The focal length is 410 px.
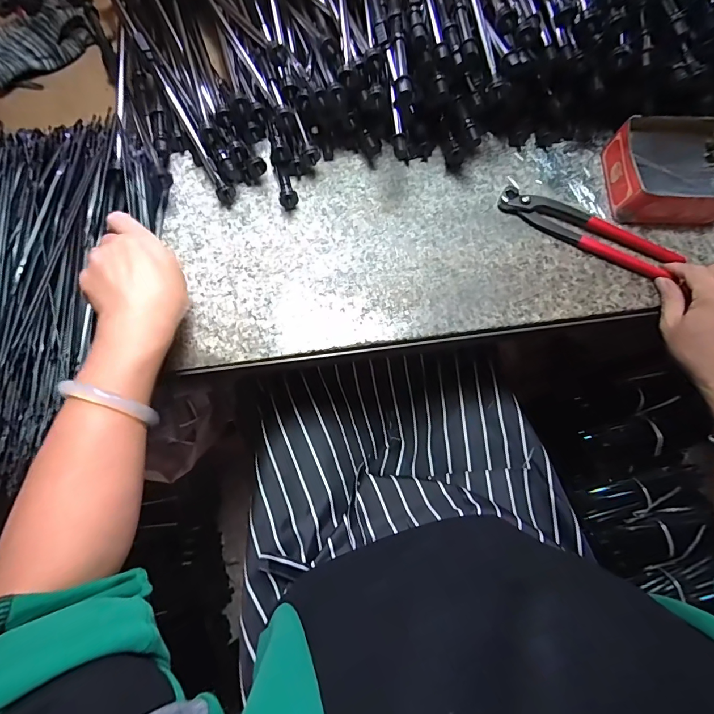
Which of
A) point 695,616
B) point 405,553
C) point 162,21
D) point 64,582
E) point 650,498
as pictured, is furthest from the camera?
point 650,498

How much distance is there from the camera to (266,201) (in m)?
0.43

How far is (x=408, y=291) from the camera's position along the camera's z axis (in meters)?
0.41

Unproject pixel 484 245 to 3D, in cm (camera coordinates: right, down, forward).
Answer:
(13.4, -11.8, 42.6)

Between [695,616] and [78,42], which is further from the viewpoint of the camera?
[78,42]

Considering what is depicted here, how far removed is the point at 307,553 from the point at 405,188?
1.350 feet

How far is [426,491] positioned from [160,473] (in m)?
0.55

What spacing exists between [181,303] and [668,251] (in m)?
0.48

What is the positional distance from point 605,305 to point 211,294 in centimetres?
39.9

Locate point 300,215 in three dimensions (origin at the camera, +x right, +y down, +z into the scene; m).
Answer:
(-0.060, -0.150, 0.430)

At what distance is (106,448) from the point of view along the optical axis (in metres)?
0.27

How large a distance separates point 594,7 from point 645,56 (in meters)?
0.06

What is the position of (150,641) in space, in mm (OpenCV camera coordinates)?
(-118, 163, 240)

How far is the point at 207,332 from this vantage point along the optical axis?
15.60 inches

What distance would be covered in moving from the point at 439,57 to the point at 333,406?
394 millimetres

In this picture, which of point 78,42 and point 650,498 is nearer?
point 78,42

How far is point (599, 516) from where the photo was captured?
3.292 ft

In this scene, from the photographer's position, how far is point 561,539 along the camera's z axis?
47.6 centimetres

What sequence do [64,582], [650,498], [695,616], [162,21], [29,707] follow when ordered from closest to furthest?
[29,707], [64,582], [695,616], [162,21], [650,498]

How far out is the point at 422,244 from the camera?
0.42 m

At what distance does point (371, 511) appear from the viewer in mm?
480

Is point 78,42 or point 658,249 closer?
point 658,249

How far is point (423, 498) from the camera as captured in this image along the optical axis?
486mm
